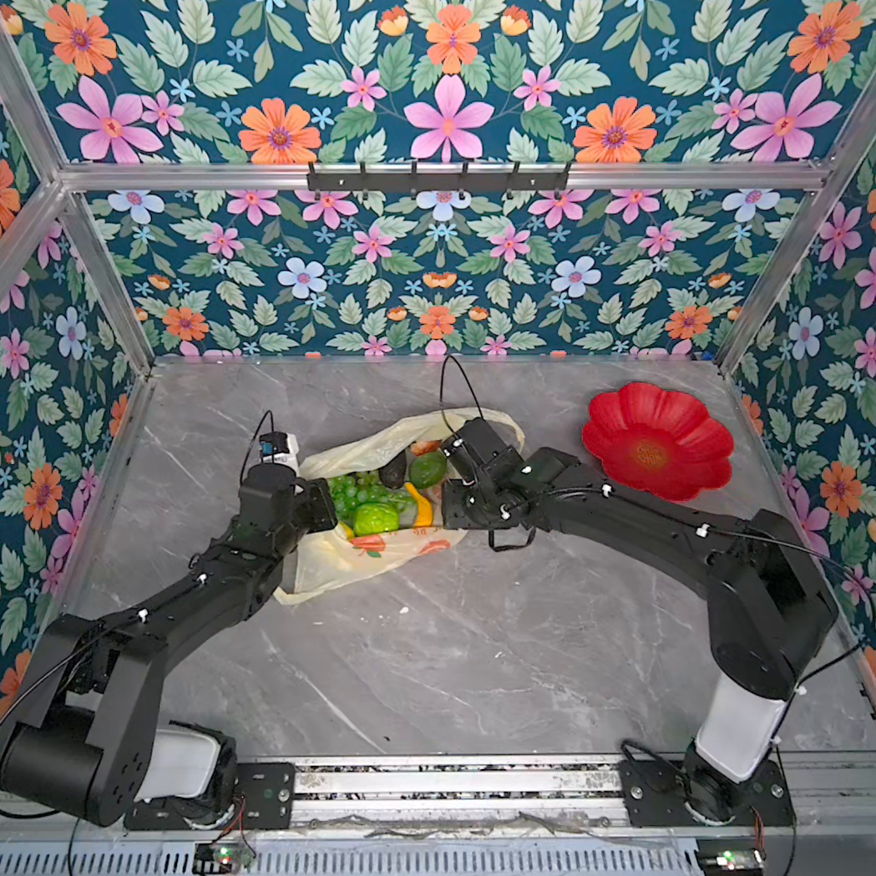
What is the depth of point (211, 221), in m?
1.029
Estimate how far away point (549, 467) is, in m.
0.650
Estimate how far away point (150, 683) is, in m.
0.461
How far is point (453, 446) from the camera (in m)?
0.717
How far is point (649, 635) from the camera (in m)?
0.889
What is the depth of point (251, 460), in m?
1.080
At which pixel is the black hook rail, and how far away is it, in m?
(414, 181), 0.944 m
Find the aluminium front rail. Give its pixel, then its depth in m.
(379, 789), 0.771 m
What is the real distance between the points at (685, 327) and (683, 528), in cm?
80.3
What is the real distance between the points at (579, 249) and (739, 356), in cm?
43.3
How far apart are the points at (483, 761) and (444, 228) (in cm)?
80.9
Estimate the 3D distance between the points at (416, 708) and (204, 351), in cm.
80.6
